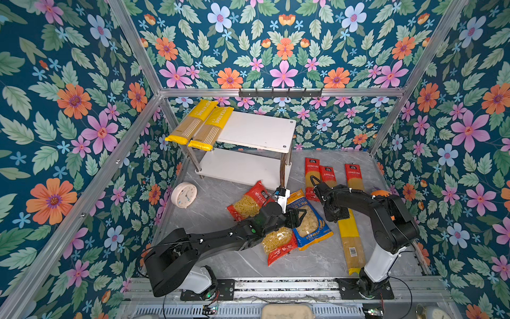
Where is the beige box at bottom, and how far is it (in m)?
(269, 311), 0.674 m
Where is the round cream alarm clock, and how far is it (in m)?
(183, 194), 0.937 m
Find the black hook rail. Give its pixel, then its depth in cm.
(256, 93), 94.2 cm
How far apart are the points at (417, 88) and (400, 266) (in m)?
0.799
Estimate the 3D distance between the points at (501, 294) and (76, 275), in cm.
126.5
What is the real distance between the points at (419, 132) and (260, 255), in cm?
90.2
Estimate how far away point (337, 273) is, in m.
0.797
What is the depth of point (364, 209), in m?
0.576
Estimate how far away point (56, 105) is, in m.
0.524
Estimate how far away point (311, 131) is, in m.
1.164
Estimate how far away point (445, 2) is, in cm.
69.8
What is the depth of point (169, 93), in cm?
94.7
